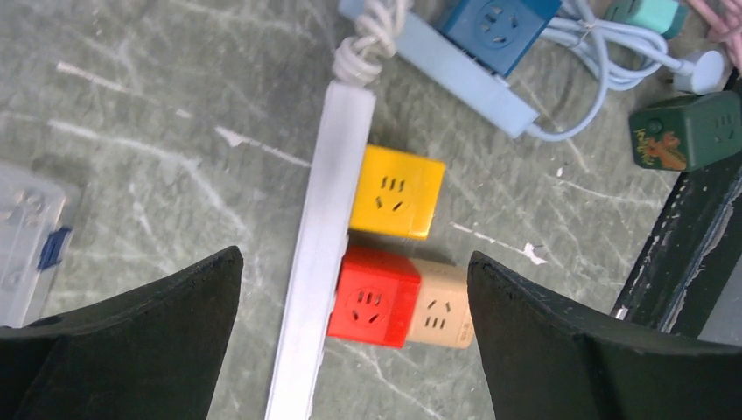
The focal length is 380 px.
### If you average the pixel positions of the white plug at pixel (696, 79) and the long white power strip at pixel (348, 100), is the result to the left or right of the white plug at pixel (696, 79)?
Left.

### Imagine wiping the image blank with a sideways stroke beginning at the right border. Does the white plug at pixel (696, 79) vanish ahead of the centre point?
Yes.

